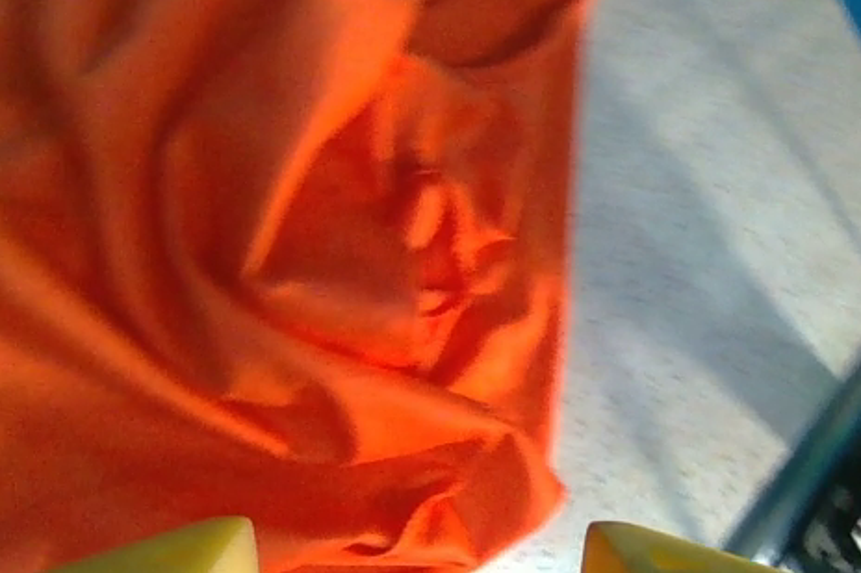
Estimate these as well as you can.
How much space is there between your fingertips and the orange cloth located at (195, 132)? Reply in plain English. Measured at the fingertips, my distance to the orange cloth located at (195, 132) is 19.8 centimeters.
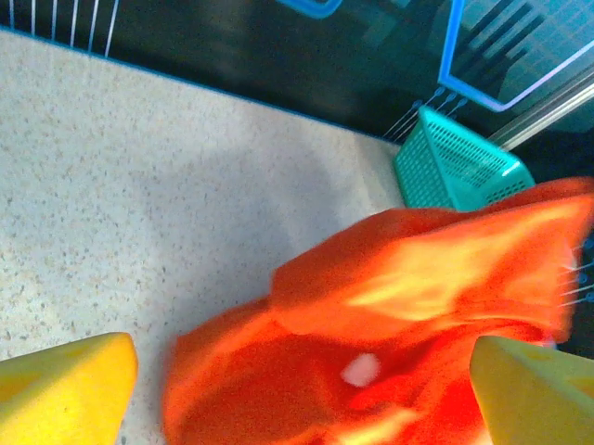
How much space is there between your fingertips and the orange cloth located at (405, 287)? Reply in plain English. Measured at the fingertips, my distance to the orange cloth located at (405, 287) is 15.6 centimeters.
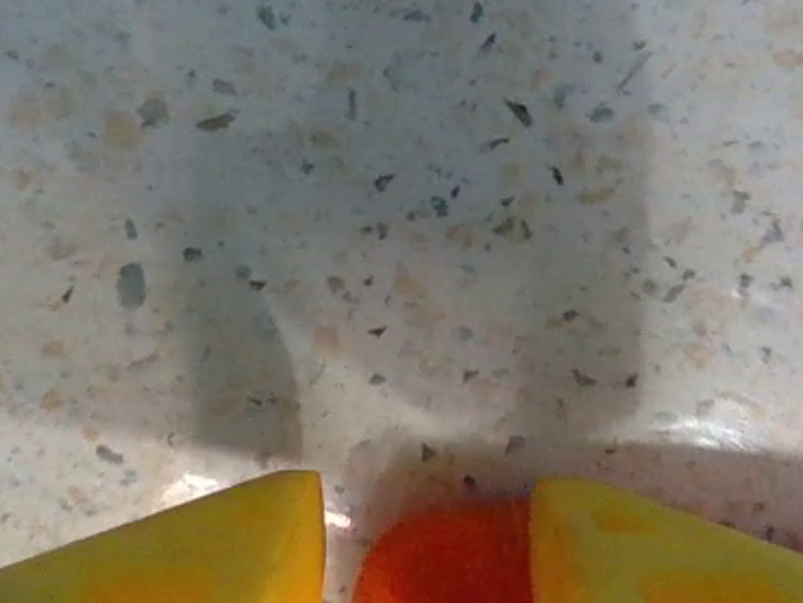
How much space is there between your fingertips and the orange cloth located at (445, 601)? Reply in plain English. Measured at the fingertips, my distance to the orange cloth located at (445, 601) is 1.4 centimeters.
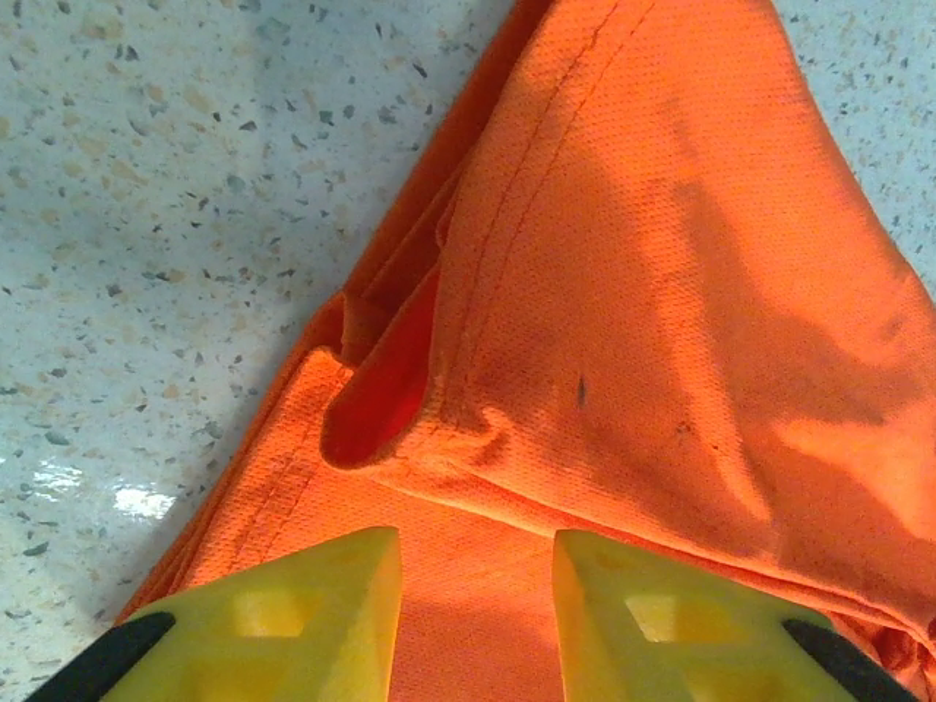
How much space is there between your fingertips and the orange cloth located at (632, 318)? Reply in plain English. Measured at the fingertips, my distance to the orange cloth located at (632, 318) is 7.8 centimeters.
